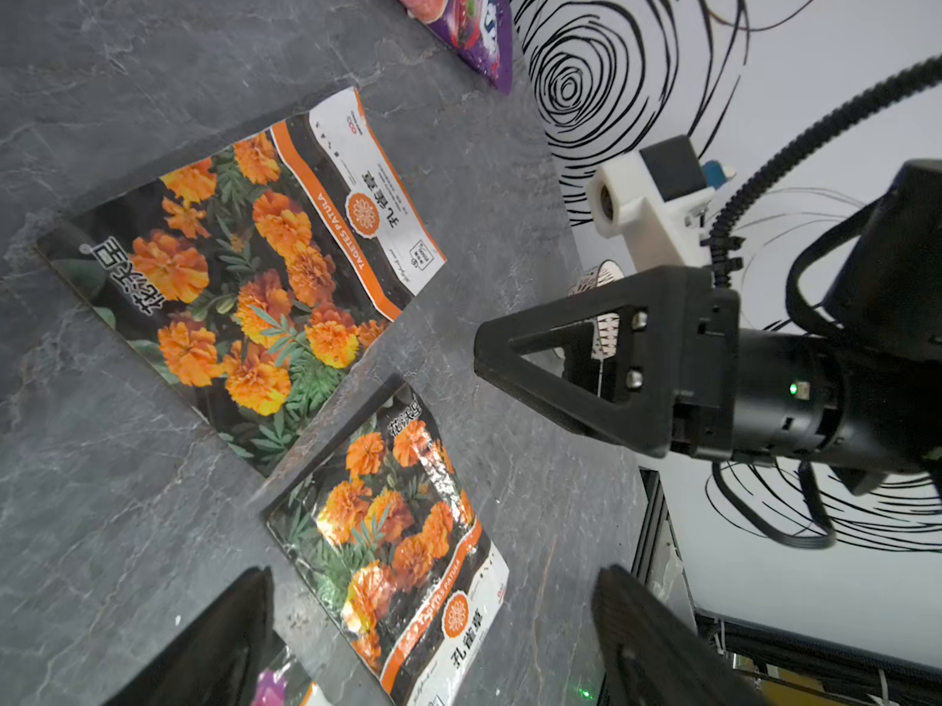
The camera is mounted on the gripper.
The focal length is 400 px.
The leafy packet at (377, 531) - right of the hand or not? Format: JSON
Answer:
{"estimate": false}
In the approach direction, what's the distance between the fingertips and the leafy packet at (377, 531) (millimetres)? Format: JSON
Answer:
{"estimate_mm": 91}
